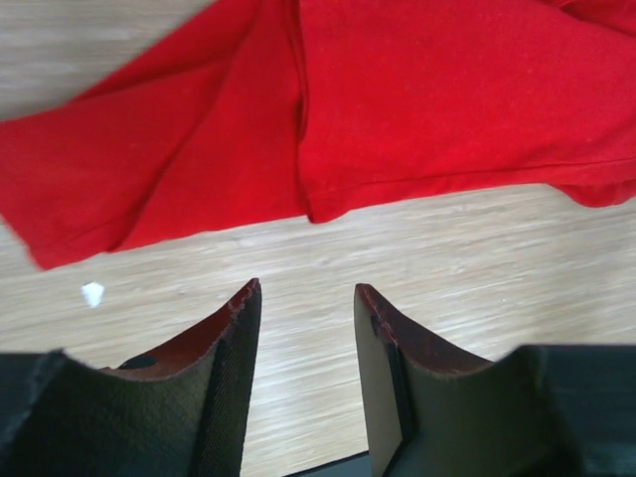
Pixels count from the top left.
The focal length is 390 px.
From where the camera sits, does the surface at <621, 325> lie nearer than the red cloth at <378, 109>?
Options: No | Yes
No
